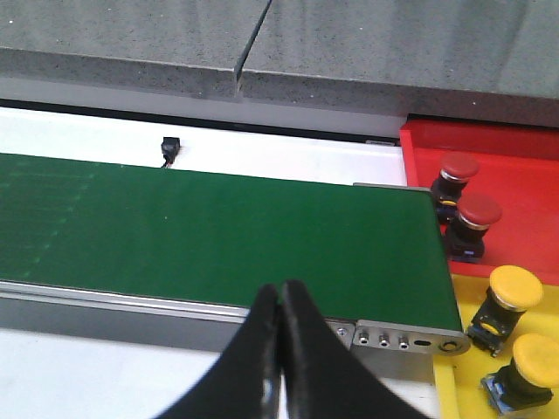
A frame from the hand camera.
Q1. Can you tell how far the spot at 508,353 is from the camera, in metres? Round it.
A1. 0.37 m

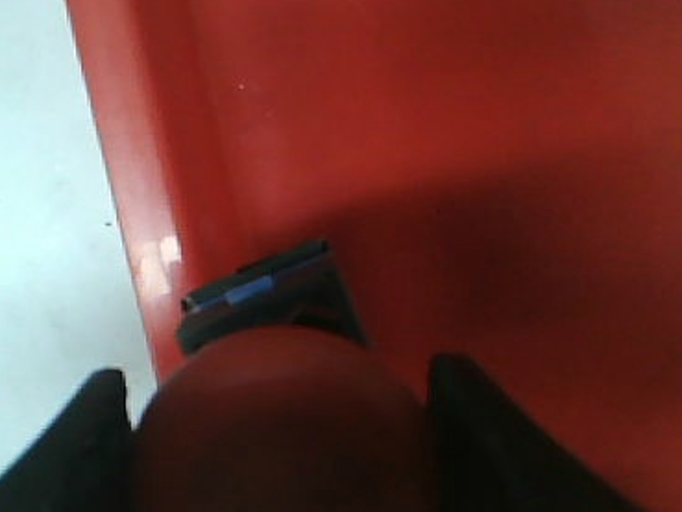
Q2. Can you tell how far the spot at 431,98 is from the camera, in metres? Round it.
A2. 0.22 m

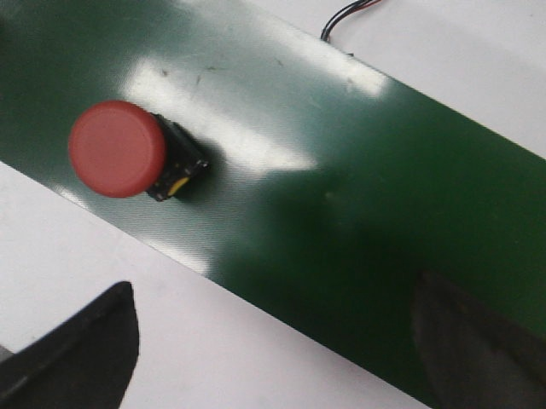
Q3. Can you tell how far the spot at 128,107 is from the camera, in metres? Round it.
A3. 0.17 m

